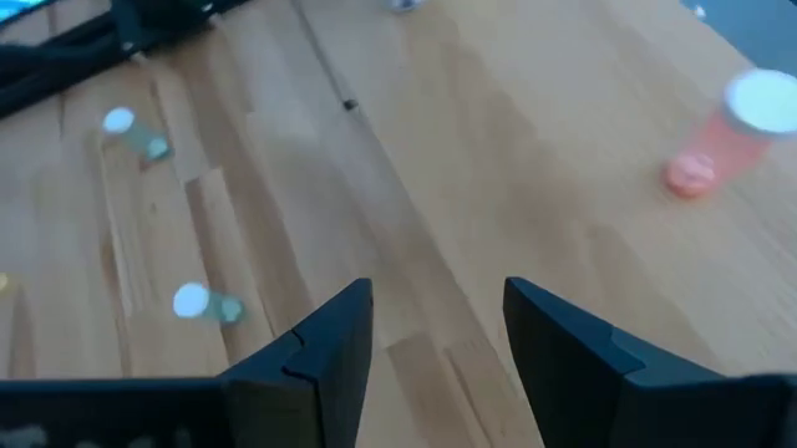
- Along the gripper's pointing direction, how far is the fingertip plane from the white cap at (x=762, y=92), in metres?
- About 0.054 m.
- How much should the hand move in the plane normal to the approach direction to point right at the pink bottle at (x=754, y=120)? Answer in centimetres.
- It's 11.0 cm to the right and 4.1 cm up in the gripper's frame.
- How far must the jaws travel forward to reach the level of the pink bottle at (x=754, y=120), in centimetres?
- The pink bottle at (x=754, y=120) is 4.8 cm ahead.
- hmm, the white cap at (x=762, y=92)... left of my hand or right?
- Right for the white cap at (x=762, y=92).
